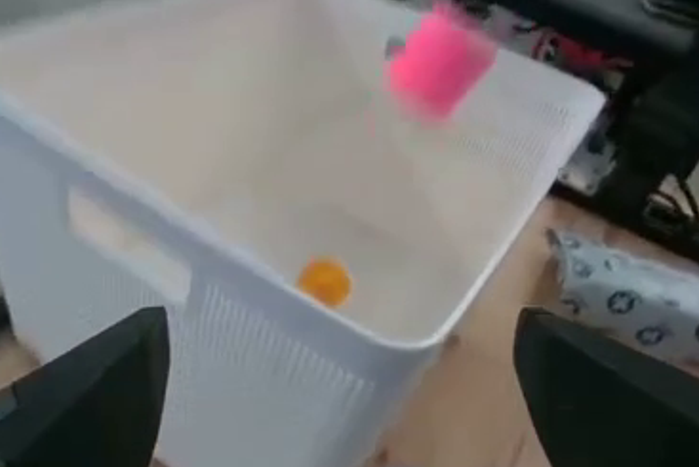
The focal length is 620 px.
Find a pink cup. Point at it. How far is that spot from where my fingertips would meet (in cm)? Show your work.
Where the fingertips would meet: at (346, 337), depth: about 11.0 cm
Pink cup: at (440, 61), depth: about 36.7 cm
Ahead = object depth - fingertip depth = 36.7 - 11.0 = 25.7 cm
Right of the fingertips: about 8.0 cm
Down from the fingertips: about -11.9 cm
Total distance = sqrt(ahead^2 + right^2 + down^2) = sqrt(25.7^2 + 8.0^2 + (-11.9)^2) = 29.4 cm
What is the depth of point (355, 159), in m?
0.626
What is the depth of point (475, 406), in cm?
48.7
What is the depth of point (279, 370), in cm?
27.5
